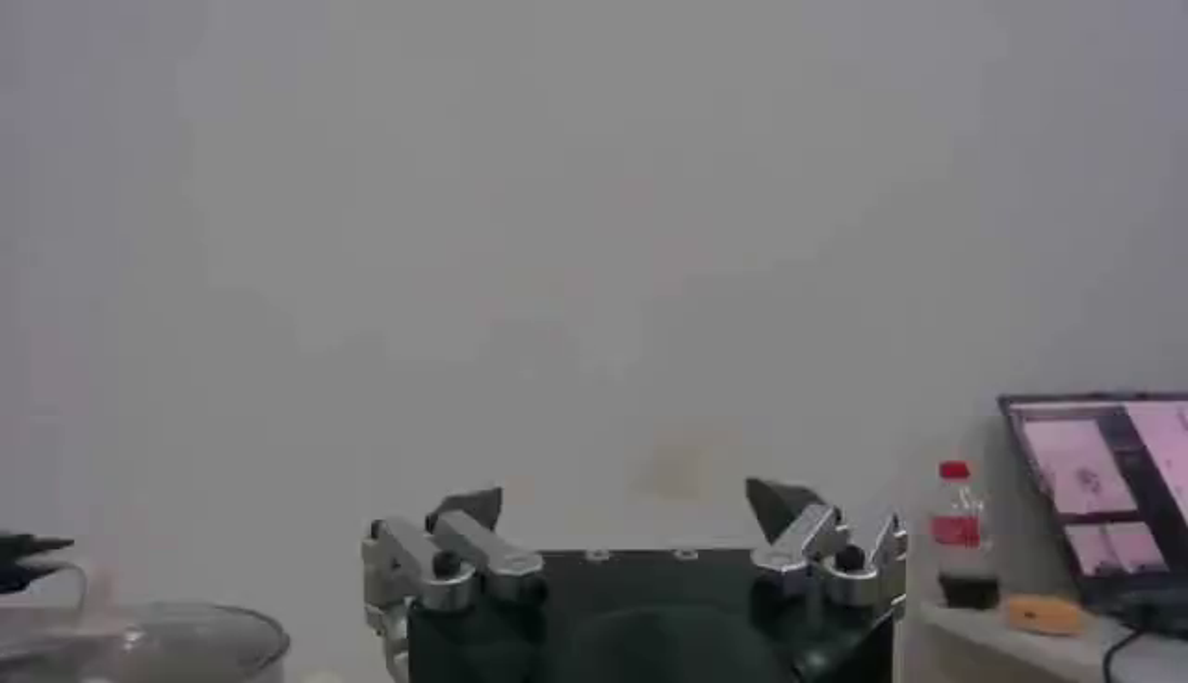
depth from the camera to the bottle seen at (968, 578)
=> The bottle seen at (968, 578) sits about 709 millimeters away.
